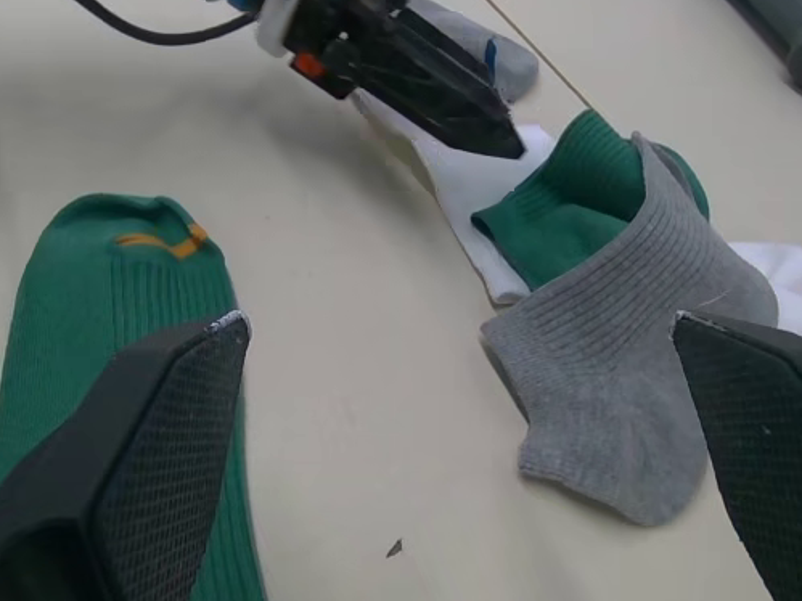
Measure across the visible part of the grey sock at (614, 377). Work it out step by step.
Real span ≈ 11.3 cm
Endpoints: (534, 477), (723, 243)
Span in pixels = √((723 − 534)² + (477 − 243)²) = 301 px
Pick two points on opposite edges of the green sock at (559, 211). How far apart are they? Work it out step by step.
Real span ≈ 7.2 cm
Endpoints: (508, 260), (633, 143)
Span in pixels = √((633 − 508)² + (260 − 143)²) = 171 px
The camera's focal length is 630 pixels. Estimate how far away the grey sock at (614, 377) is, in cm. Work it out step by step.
Depth = focal length × real span / span in pixels = 630 × 11.3 / 301 = 23.7 cm
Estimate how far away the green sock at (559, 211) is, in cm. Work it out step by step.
Depth = focal length × real span / span in pixels = 630 × 7.2 / 171 = 26.5 cm
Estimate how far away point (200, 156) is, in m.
0.290
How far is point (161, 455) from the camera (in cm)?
7.0
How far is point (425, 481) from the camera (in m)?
0.211
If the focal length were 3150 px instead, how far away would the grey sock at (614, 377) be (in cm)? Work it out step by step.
Depth = focal length × real span / span in pixels = 3150 × 11.3 / 301 = 118.3 cm
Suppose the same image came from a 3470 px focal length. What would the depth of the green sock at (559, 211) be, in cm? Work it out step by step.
Depth = focal length × real span / span in pixels = 3470 × 7.2 / 171 = 146.1 cm
